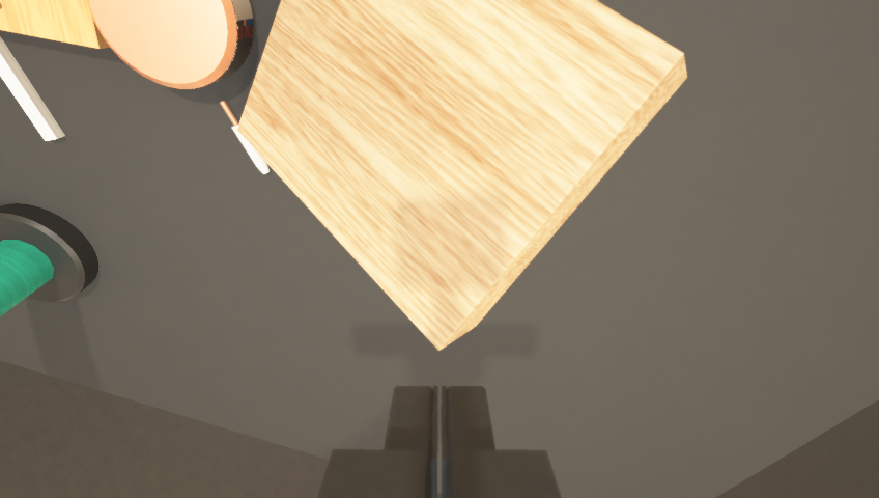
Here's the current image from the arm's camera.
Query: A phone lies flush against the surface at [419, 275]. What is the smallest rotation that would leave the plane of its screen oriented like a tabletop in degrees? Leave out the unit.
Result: 38
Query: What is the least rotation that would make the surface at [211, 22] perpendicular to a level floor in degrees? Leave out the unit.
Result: 90
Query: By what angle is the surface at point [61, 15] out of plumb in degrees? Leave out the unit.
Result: 90
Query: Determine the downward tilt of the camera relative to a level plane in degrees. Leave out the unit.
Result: 58
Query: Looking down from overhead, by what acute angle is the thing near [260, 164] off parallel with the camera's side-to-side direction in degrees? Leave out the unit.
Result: 69
